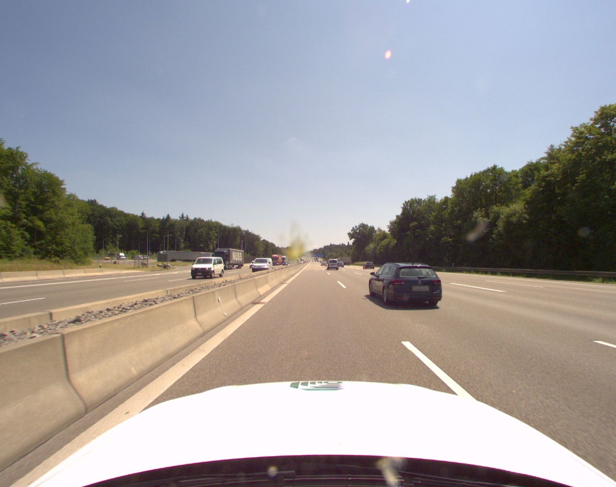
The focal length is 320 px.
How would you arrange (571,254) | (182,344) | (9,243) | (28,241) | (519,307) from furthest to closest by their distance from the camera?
(28,241)
(9,243)
(571,254)
(519,307)
(182,344)

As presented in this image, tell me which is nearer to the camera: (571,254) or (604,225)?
(604,225)

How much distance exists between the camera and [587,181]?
26642 millimetres

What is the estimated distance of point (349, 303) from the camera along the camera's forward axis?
455 inches

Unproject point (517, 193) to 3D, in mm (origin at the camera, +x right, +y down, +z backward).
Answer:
(32371, -7561, -49944)

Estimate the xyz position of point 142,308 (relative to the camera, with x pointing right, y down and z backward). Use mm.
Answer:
(-2918, 1150, -5679)

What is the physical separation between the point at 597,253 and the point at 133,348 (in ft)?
119

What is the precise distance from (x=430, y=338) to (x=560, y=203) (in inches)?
1369

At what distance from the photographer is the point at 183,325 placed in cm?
604

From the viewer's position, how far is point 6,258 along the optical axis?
55930mm

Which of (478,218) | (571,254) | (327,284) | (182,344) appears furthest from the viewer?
(478,218)

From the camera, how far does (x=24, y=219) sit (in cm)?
7183

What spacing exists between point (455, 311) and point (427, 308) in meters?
0.80

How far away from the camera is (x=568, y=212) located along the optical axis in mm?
28902

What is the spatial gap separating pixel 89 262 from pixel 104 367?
80.1 metres

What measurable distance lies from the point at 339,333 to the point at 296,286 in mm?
12728

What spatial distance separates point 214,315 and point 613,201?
31.7 metres

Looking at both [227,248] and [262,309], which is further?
[227,248]

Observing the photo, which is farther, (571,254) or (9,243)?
(9,243)

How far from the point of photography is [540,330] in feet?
22.1

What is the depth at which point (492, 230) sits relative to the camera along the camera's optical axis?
43.9 meters

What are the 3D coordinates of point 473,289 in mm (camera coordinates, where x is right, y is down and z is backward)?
(8776, 2432, -16879)

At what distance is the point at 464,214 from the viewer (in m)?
53.1
